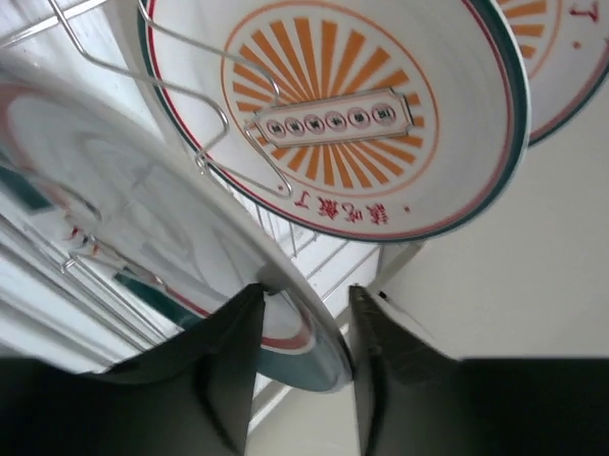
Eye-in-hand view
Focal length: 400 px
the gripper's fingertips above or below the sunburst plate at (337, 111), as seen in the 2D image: below
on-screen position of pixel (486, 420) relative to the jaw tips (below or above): below
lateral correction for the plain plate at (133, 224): left
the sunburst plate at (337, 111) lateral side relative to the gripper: right
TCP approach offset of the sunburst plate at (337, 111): 9 centimetres
